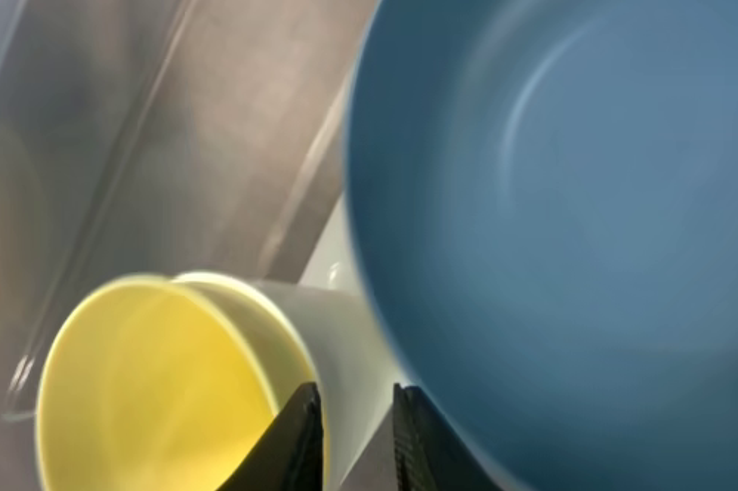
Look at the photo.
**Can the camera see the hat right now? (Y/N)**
N

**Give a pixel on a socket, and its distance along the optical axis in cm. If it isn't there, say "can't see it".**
can't see it

